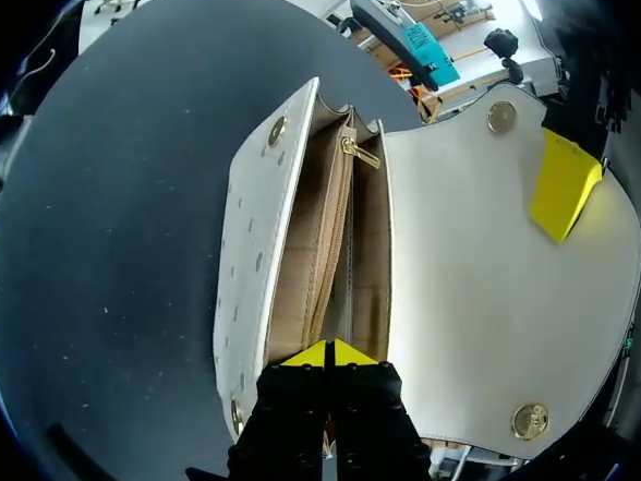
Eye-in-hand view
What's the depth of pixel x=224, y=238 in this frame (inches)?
~6.3 inches.
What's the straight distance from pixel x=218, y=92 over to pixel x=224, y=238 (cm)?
~16.2 centimeters.
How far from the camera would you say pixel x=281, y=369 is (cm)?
~7.2 centimeters.
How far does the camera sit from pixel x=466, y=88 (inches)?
~86.9 inches.
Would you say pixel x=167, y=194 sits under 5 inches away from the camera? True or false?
False.
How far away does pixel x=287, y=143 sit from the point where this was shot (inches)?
~4.0 inches.
